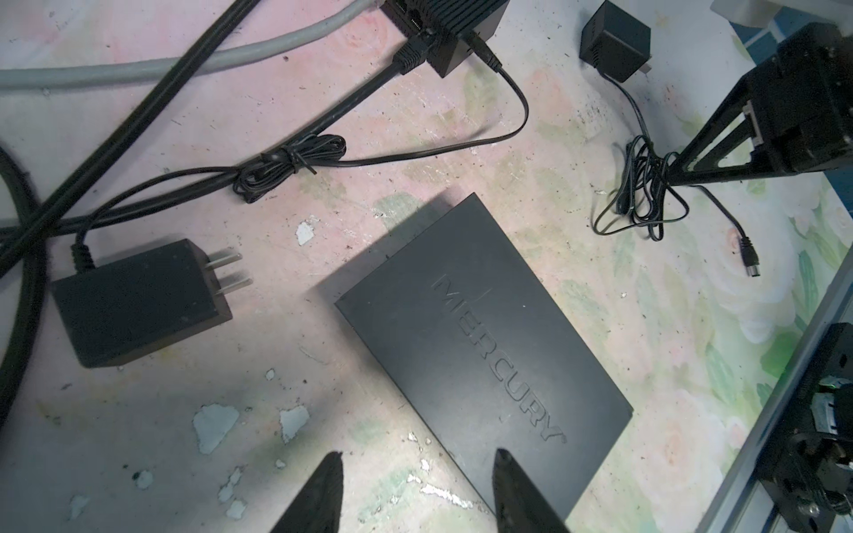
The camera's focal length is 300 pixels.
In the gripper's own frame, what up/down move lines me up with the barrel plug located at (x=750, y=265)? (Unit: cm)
Down by 2.2 cm.
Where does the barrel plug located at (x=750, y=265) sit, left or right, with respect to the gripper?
Right.
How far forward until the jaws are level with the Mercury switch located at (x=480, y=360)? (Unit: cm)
7.0 cm.
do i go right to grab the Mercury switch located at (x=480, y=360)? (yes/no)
Yes.
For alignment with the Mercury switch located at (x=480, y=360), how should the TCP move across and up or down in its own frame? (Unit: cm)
Right by 3.8 cm and down by 2.0 cm.
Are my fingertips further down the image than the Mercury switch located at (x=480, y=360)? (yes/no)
Yes.
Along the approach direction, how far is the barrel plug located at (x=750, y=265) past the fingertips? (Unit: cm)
20.0 cm.
